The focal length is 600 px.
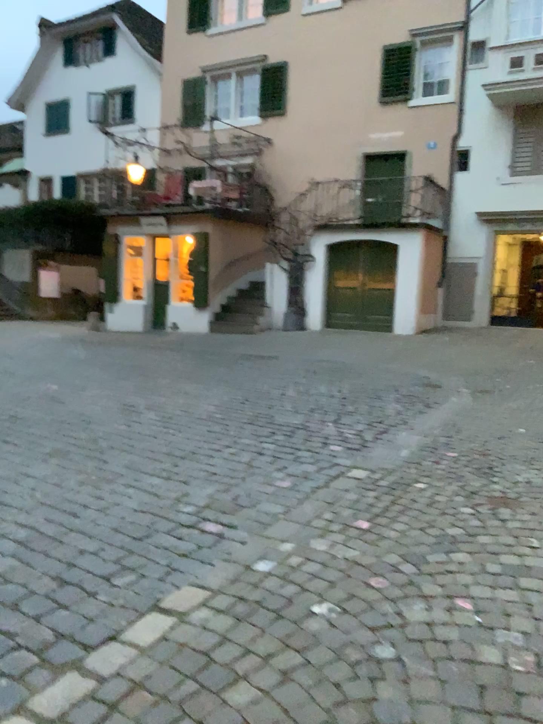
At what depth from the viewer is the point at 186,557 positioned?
269cm

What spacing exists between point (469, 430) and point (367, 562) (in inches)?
104

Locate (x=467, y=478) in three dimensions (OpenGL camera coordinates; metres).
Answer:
(1.22, -0.77, -3.75)

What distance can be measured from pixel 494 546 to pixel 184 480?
184 centimetres

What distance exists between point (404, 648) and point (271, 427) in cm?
304

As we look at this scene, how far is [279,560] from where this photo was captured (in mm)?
2656

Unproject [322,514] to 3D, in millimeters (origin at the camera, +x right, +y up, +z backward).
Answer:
(275, -849, -3174)

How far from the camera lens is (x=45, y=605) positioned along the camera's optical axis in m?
2.30

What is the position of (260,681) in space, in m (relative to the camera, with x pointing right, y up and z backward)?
(-0.03, -1.02, -1.87)

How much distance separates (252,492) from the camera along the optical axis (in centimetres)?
353

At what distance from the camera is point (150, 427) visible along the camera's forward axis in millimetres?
4887

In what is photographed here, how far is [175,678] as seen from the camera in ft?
6.20

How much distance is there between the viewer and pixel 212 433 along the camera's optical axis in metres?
4.80

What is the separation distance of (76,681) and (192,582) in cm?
65

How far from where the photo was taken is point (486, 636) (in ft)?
6.77

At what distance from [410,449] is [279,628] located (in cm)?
248

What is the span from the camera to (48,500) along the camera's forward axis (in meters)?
3.33
